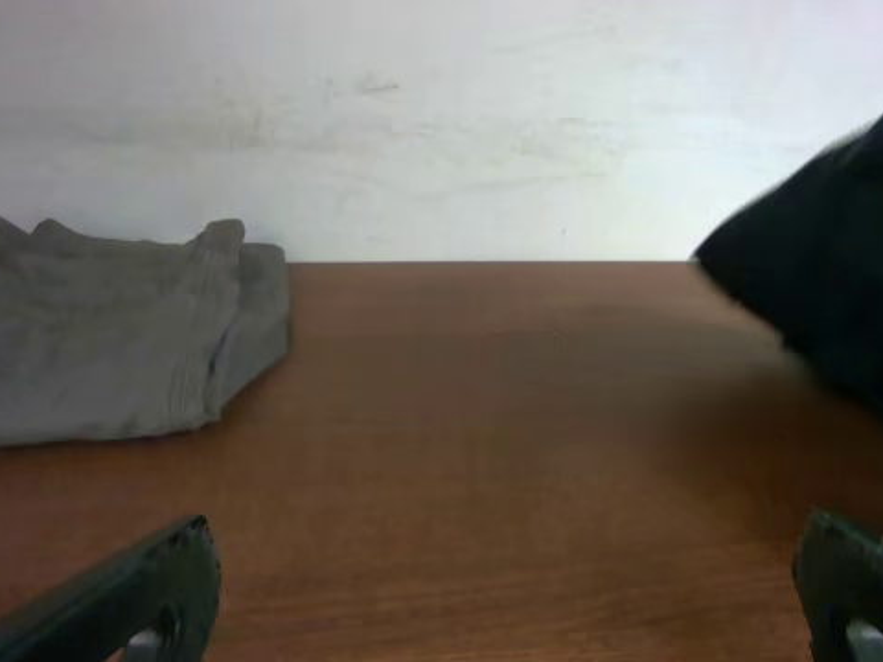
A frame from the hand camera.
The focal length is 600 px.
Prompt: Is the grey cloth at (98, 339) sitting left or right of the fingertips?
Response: Left, judging by the image.

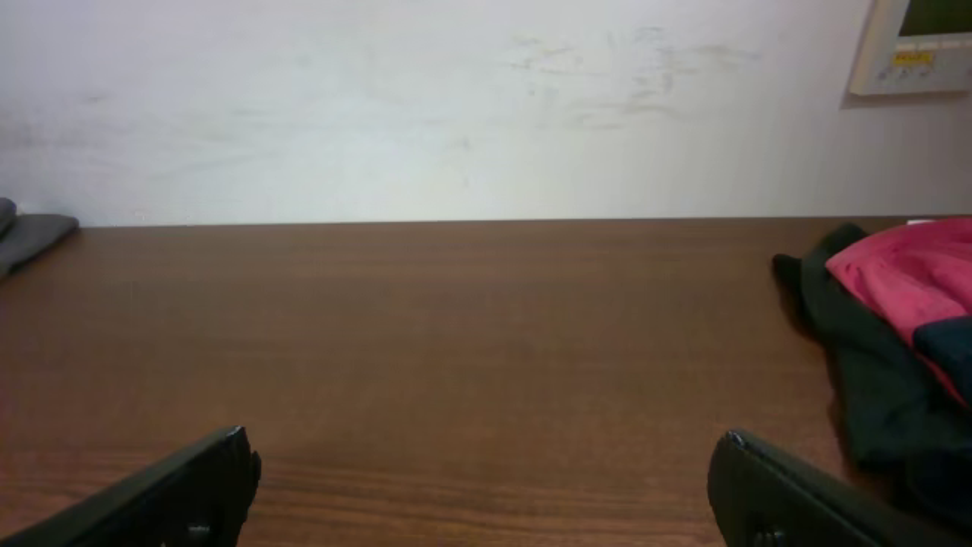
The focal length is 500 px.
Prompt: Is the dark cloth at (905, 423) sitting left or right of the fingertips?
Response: Right, judging by the image.

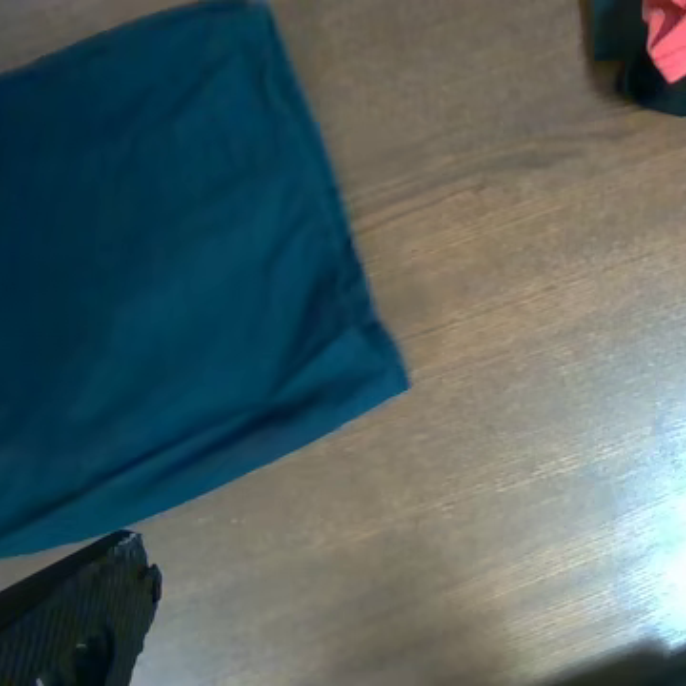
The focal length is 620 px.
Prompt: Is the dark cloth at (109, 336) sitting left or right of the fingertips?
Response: Left, judging by the image.

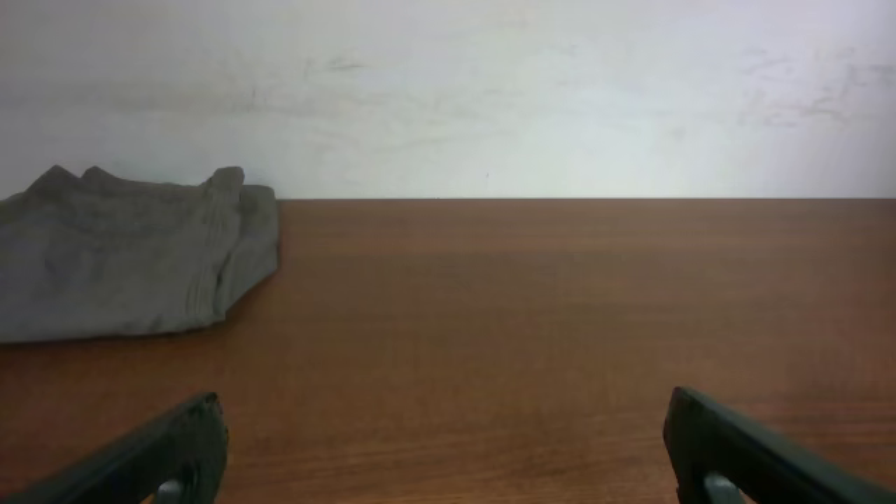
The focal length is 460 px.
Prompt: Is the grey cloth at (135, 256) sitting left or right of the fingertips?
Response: Left, judging by the image.

